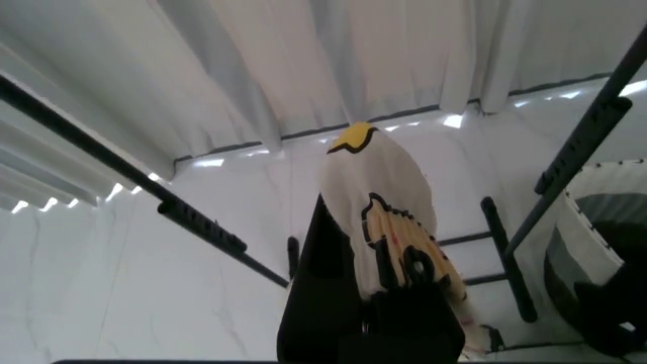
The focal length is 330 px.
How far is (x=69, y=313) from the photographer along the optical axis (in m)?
1.37

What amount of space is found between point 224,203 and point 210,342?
1.821 feet

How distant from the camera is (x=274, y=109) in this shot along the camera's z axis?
139.6 cm

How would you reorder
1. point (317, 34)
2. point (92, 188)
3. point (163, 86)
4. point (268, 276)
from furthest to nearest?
point (92, 188)
point (163, 86)
point (317, 34)
point (268, 276)

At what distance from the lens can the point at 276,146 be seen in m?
1.48

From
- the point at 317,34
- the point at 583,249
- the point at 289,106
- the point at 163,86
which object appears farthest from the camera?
the point at 289,106

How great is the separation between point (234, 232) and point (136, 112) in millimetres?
626

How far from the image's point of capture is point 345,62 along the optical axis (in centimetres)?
119.0

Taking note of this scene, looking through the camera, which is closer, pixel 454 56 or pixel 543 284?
pixel 543 284

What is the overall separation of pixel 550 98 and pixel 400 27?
27.76 inches

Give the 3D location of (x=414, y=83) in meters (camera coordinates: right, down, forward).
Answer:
(0.373, -0.405, 1.309)

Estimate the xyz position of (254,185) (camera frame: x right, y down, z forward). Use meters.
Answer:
(-0.299, 0.005, 1.458)

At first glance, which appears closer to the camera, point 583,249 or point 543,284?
point 583,249

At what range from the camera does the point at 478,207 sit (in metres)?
1.18

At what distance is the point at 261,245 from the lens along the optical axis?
4.309 ft

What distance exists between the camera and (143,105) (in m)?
1.30

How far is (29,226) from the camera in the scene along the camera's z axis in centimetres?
165.2

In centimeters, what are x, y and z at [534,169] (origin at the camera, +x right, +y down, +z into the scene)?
(77.6, -5.6, 119.1)

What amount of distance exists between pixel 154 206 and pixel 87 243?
0.36 m

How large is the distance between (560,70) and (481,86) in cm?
30.4

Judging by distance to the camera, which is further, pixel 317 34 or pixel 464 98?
pixel 464 98

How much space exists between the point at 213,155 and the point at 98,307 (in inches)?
31.55

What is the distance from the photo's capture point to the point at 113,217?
5.087ft
